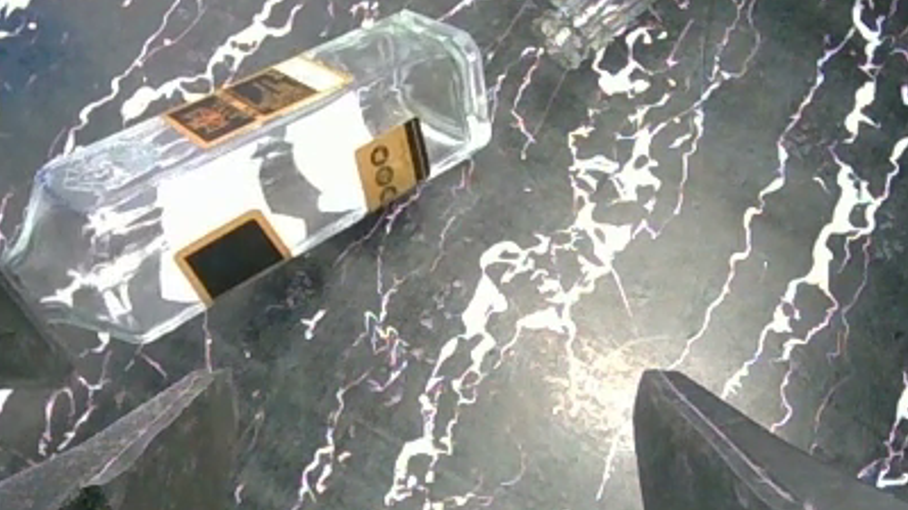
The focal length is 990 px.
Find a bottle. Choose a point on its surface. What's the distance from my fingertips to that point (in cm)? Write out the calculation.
Where the fingertips would meet: at (433, 389), depth ~ 14.9 cm
Bottle: at (171, 208), depth ~ 37.2 cm
Forward = object depth - fingertip depth = 37.2 - 14.9 = 22.3 cm
Right of the fingertips ~ -10.1 cm
Down from the fingertips ~ -4.0 cm
Total distance = sqrt(forward**2 + right**2 + down**2) = sqrt(22.3**2 + (-10.1)**2 + (-4.0)**2) = 24.8 cm
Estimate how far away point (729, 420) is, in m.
0.116
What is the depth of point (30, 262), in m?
0.372
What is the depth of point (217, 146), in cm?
38.2
